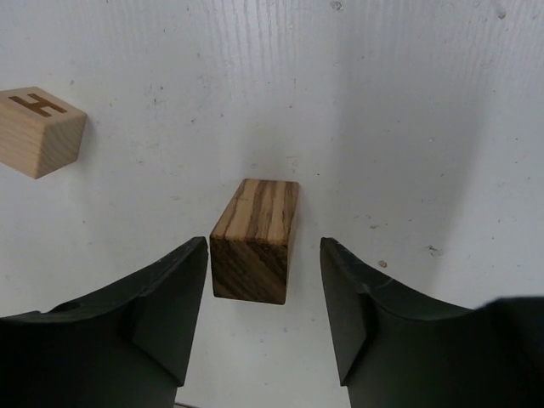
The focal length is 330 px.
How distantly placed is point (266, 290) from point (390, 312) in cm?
6.9

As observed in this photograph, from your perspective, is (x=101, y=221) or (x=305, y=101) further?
(x=101, y=221)

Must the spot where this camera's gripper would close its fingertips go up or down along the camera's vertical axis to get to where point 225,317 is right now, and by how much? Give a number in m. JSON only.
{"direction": "down", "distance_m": 0.055}

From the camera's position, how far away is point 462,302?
0.189m

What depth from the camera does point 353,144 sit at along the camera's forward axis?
0.518 feet

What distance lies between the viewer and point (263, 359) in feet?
0.759

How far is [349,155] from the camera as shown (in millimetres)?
160

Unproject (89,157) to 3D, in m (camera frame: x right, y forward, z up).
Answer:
(-0.100, 0.179, 0.028)

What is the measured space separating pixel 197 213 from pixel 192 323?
0.244 feet

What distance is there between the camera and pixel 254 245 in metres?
0.120

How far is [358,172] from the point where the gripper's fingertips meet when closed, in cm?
6.0

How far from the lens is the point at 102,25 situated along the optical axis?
14.9 centimetres

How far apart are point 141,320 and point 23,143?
4.69 inches

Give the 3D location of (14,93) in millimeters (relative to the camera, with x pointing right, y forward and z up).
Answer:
(-121, 153, 54)

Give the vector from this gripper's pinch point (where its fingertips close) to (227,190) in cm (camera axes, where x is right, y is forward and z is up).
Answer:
(-1.9, 2.8, 2.6)

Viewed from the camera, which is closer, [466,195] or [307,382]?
[466,195]

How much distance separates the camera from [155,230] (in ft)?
0.640

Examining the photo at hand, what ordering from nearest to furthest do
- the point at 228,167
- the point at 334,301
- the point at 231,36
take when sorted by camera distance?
1. the point at 334,301
2. the point at 231,36
3. the point at 228,167

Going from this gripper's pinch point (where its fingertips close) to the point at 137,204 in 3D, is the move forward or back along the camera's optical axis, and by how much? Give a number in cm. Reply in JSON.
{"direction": "forward", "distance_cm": 3.9}

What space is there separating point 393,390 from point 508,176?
0.441ft

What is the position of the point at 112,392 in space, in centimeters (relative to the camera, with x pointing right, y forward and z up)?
(-3.4, 6.9, -3.9)

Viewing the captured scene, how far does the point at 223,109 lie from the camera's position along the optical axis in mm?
158

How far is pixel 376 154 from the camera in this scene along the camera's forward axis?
15.8cm

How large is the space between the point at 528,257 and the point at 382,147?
9.9 cm

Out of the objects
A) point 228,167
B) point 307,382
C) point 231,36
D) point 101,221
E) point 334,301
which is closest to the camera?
point 334,301

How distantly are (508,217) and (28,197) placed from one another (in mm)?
266
